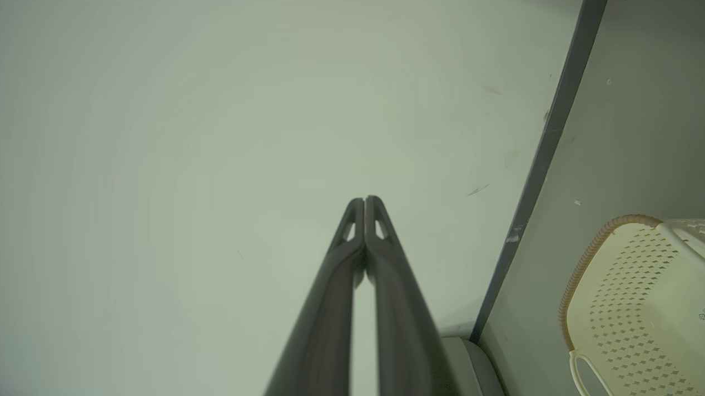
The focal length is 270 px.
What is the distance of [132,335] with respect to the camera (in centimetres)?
71.4

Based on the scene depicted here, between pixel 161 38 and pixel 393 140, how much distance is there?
1.390 ft

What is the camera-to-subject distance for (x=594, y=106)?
47.4cm

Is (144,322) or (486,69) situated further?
(144,322)

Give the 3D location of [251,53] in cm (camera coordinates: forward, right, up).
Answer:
(43.6, -16.3, 23.3)

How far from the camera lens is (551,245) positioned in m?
0.626

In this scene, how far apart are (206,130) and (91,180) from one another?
9.54 inches

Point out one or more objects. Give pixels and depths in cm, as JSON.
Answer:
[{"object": "basket", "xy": [635, 297], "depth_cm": 41.9}]

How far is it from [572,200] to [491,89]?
0.280 metres

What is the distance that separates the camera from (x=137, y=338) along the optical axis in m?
0.724

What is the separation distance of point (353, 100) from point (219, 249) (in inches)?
17.49

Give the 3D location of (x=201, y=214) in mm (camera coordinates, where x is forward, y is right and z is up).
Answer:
(571, -316, -35)

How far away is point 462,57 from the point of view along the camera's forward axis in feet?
1.604

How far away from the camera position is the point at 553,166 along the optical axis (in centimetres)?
59.1

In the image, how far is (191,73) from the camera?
43.8cm

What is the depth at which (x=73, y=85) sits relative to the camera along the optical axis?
416 mm

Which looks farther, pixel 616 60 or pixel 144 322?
pixel 144 322
